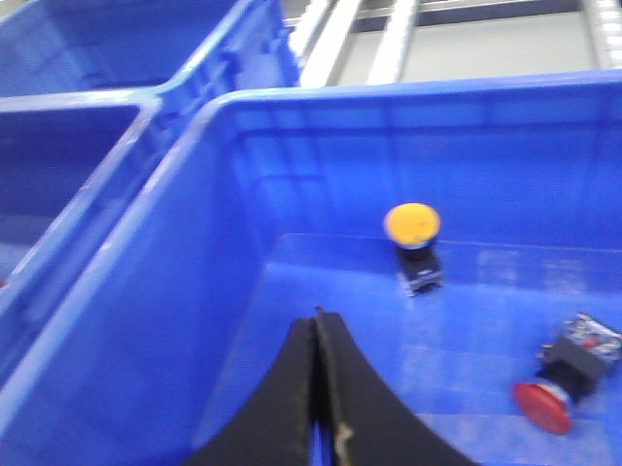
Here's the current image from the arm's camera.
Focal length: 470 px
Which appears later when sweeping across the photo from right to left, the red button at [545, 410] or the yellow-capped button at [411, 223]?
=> the yellow-capped button
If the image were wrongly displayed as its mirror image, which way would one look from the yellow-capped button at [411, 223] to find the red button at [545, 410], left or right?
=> left
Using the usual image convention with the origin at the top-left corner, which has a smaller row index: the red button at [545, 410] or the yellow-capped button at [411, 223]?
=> the yellow-capped button
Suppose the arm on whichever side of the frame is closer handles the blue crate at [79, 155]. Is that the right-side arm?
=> no
